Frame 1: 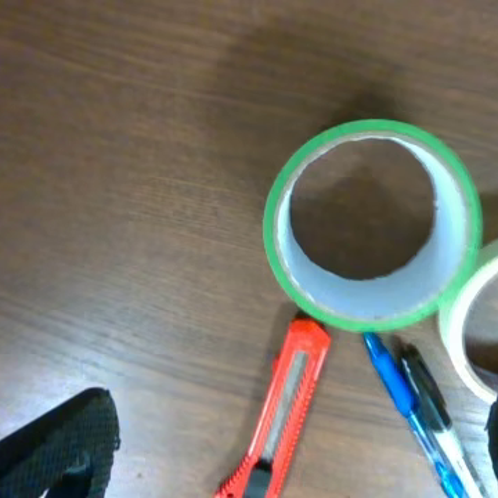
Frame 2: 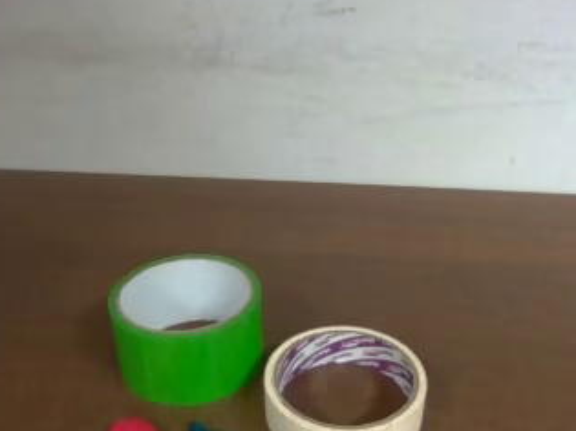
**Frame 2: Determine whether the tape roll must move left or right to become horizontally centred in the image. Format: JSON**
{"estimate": "right"}

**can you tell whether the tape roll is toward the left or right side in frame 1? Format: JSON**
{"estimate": "right"}

